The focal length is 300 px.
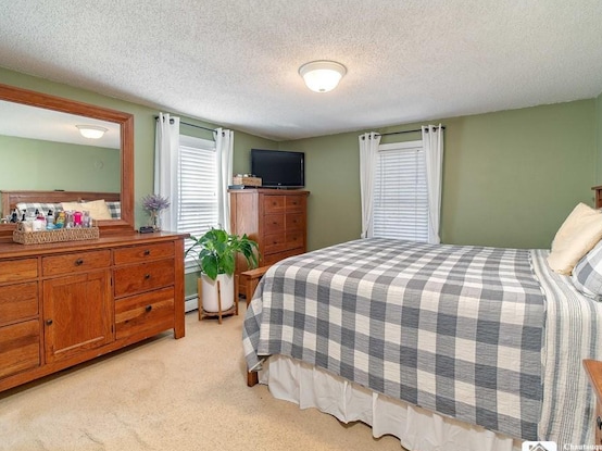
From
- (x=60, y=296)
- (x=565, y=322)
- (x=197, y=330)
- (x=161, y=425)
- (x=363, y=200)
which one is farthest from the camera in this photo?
(x=363, y=200)

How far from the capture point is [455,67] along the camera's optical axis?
2.23 meters

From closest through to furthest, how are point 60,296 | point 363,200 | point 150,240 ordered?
point 60,296, point 150,240, point 363,200

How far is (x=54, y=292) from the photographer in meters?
2.20

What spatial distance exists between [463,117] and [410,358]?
3127mm

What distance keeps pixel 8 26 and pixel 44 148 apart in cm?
104

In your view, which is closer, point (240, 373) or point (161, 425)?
point (161, 425)

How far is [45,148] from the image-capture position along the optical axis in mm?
2615

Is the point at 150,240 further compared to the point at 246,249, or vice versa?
the point at 246,249

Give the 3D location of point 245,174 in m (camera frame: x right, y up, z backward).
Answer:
(-0.81, 0.76, -4.43)

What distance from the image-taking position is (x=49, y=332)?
7.17ft

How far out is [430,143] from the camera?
3612mm

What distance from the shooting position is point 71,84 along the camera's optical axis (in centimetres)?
272

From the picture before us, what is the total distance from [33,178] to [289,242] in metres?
2.86

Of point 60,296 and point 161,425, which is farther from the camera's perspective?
point 60,296

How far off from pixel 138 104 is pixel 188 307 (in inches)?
93.0

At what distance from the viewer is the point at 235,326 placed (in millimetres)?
3275

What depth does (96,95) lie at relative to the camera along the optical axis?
2917 millimetres

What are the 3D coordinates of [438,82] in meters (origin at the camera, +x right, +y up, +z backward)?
(1.20, 1.25, -2.50)

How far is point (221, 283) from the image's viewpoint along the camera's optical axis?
3.39 m

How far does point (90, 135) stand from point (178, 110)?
93 centimetres

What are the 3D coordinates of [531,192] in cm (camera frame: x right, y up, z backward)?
(257, 37, -321)

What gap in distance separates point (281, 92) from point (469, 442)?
288cm
